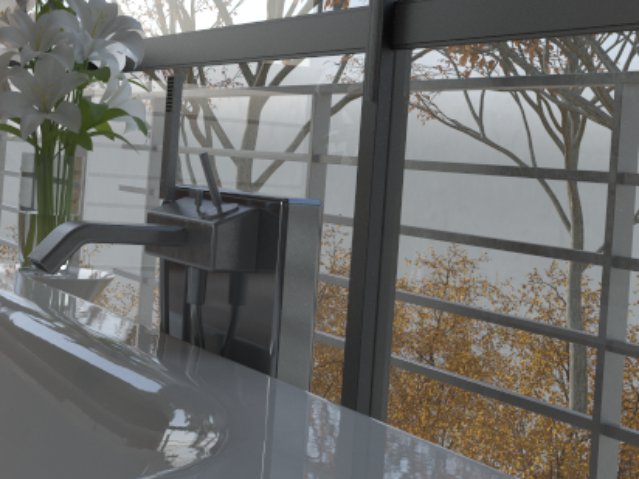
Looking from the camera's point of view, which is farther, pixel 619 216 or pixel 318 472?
pixel 619 216

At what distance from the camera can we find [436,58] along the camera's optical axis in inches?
154

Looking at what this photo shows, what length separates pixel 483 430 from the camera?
4898cm

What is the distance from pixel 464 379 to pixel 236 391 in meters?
3.50

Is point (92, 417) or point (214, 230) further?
point (214, 230)

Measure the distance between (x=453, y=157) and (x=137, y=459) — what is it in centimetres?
241

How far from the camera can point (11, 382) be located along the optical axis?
6.45ft

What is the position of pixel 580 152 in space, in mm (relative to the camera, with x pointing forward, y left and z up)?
(3414, -641, 215)

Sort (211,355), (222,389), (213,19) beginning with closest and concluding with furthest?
(222,389), (211,355), (213,19)

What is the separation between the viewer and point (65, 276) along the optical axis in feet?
9.73

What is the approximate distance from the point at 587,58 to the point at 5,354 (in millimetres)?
10688

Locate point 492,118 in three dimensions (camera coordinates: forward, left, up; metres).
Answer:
(3.66, -0.46, 0.32)

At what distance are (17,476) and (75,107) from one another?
1248 millimetres

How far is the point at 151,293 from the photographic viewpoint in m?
7.59

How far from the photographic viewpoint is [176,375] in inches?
63.8

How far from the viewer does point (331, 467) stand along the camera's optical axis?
3.93 ft

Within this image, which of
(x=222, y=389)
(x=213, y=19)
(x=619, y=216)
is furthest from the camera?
(x=213, y=19)

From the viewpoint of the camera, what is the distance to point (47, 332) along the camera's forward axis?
1.98m

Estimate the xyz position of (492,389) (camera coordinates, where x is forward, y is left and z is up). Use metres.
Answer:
(4.92, -0.60, -0.52)

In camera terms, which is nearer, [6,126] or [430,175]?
[6,126]

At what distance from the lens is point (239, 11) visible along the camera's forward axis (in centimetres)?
501

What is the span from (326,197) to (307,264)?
2587 millimetres

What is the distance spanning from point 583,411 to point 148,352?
95.6 ft
